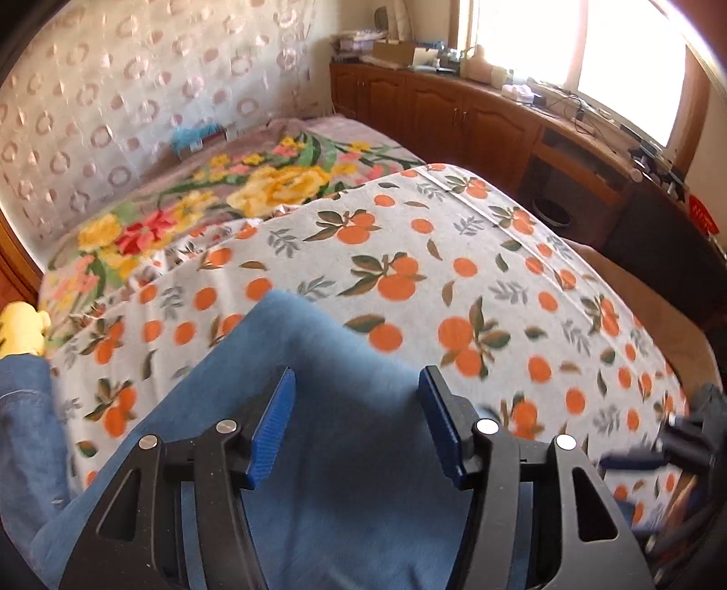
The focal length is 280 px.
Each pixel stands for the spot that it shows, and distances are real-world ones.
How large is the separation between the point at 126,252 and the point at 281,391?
2.652 feet

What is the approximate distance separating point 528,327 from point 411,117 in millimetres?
1449

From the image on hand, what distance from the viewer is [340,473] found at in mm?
104

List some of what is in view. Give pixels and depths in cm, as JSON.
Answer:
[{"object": "denim", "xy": [318, 409], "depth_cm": 11.5}]

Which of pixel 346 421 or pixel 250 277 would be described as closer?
pixel 346 421

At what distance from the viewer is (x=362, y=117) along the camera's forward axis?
146.0cm

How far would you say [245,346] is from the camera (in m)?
0.129

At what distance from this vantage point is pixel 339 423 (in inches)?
4.41

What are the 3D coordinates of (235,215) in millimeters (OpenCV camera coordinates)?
(-312, -231, 644)

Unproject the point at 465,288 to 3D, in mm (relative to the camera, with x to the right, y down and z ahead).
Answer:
(78, -12, 190)

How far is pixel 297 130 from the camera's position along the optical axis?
0.976 metres

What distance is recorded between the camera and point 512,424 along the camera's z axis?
0.443 feet

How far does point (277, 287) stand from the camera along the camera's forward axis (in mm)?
190

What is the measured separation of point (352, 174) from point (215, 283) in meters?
0.674

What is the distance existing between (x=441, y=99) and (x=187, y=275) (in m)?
1.355

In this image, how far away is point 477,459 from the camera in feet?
0.216

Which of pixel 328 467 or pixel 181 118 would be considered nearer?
pixel 328 467

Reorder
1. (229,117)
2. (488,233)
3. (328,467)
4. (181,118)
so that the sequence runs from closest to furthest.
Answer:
1. (328,467)
2. (488,233)
3. (181,118)
4. (229,117)
